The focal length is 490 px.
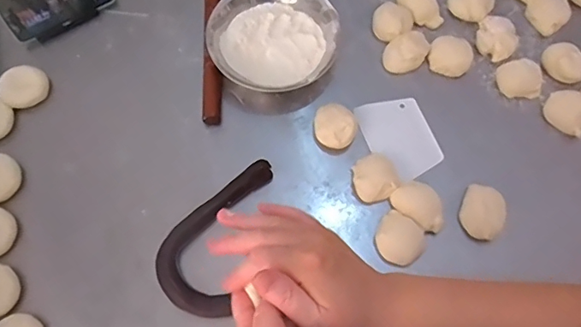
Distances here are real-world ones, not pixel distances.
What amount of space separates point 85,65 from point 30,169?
0.579ft

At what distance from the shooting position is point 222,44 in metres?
0.728

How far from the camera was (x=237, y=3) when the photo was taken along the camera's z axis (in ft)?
2.301

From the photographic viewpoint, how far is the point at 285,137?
0.704 metres

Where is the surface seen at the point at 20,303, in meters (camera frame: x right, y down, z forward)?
(-0.334, 0.173, 0.607)

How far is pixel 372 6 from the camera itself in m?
0.778

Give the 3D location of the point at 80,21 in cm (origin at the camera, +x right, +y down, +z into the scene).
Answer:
(-32.8, -22.1, 76.2)

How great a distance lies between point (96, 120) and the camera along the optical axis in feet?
2.345

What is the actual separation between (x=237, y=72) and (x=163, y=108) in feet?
0.400

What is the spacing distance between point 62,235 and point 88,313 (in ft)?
0.366

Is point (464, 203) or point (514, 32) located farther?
point (514, 32)

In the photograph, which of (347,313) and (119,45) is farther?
(119,45)

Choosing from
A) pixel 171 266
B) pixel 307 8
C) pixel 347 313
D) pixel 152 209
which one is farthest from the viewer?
pixel 307 8

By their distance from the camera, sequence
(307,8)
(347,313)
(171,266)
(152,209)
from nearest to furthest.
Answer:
(347,313) < (171,266) < (152,209) < (307,8)

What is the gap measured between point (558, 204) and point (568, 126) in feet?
0.377

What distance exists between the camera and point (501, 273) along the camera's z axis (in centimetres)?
61.6

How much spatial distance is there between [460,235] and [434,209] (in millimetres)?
48

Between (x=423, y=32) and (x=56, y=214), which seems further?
(x=423, y=32)

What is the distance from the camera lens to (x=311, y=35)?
0.729 metres

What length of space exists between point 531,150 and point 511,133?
3.6 cm

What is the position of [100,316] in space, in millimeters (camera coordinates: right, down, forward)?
(-235, 189, 605)

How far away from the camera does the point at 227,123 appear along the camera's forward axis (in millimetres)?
710

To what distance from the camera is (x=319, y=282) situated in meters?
0.361
